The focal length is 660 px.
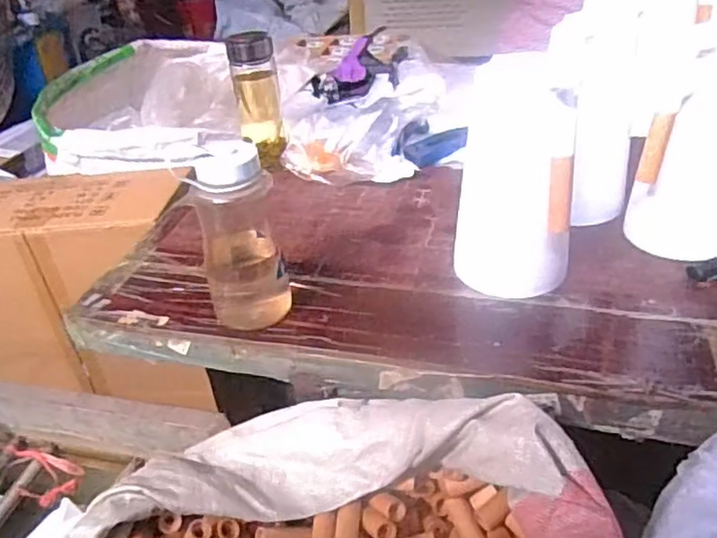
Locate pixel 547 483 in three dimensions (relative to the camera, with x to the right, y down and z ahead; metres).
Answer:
(0.153, 0.176, 0.540)

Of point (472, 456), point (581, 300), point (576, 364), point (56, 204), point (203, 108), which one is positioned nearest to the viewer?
point (472, 456)

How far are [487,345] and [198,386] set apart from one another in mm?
606

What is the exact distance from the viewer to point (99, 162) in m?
1.166

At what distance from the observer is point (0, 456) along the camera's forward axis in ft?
2.779

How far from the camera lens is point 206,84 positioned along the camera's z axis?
1.419 metres

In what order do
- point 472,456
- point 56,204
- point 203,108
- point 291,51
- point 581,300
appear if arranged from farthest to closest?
point 291,51 → point 203,108 → point 56,204 → point 581,300 → point 472,456

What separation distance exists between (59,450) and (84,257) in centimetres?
29.0

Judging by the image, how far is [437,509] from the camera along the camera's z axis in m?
0.668

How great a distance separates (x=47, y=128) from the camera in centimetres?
119.3

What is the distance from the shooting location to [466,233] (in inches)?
30.37

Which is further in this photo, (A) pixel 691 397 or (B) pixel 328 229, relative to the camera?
(B) pixel 328 229

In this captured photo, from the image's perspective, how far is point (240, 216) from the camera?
2.179 ft

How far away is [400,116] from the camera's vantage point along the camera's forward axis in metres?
0.977

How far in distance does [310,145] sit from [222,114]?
1.652 ft

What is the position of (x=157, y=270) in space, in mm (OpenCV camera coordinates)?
(-251, 2, 801)

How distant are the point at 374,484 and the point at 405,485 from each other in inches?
1.35

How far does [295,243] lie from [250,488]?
0.331 metres

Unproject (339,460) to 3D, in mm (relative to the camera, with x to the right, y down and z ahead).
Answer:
(-19, 191, 643)

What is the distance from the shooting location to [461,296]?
76.3cm

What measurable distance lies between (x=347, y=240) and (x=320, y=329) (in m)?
0.187

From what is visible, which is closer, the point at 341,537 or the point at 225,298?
the point at 341,537
